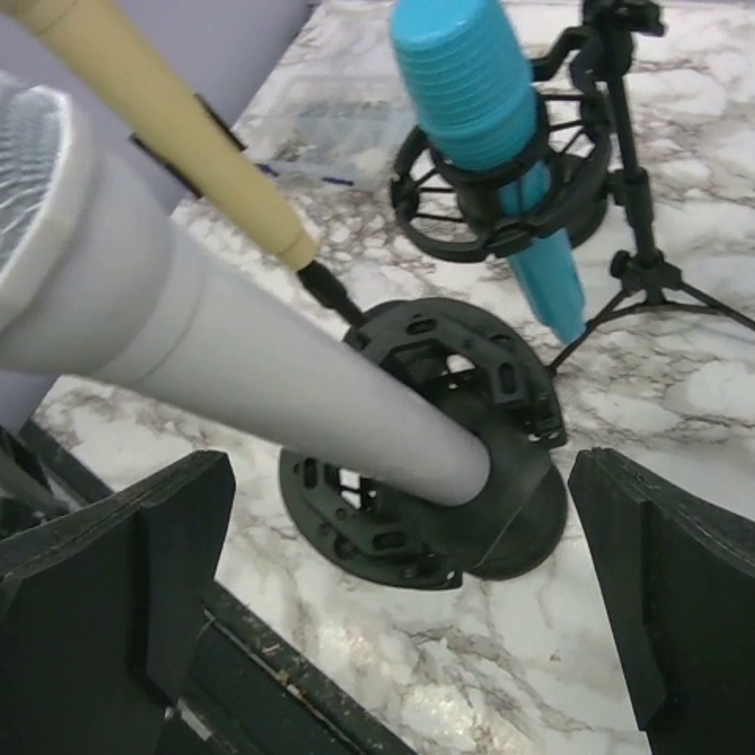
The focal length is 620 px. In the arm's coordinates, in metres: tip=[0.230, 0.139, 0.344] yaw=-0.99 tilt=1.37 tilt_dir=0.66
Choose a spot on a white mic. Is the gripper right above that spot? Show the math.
White mic: pixel (58, 271)
Where the gripper would land: (607, 616)
Gap right in the image ≈ -0.018 m
Gap up in the image ≈ 0.005 m
Image right, in the arm's axes = (cos(yaw), sin(yaw)) = (cos(-0.99), sin(-0.99)) = (0.549, -0.836)
Image up, in the arm's axes = (-sin(yaw), cos(yaw)) = (0.836, 0.549)
Move = gap right × image right + gap up × image up = -0.018 × (0.549, -0.836) + 0.005 × (0.836, 0.549) = (-0.006, 0.018) m
Target = tip + move = (0.230, 0.139) + (-0.006, 0.018) = (0.224, 0.157) m
Distance to move = √((-0.006)² + 0.018²) = 0.019 m
Lined up (within 0.02 m)? 0.019 < 0.02, so yes
